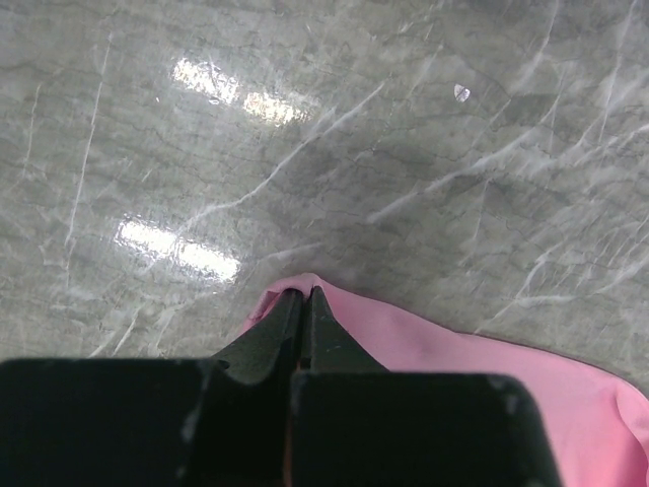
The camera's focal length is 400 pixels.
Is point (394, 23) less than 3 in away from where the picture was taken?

No

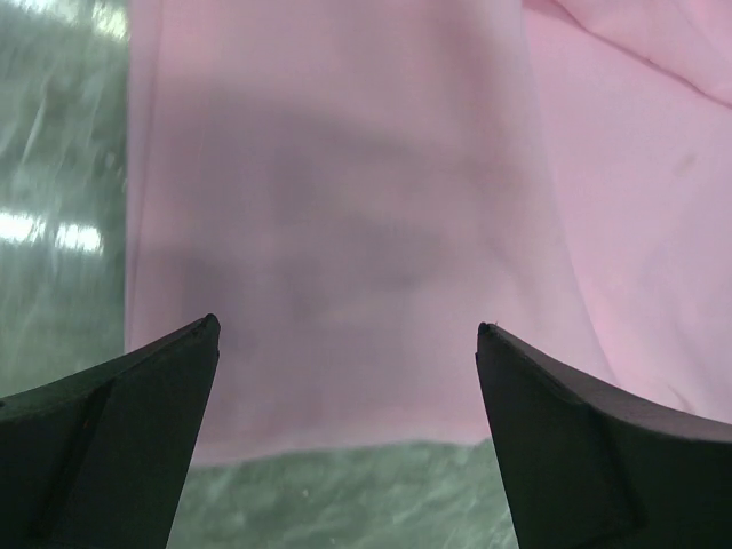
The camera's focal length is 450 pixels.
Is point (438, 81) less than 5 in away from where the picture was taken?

No

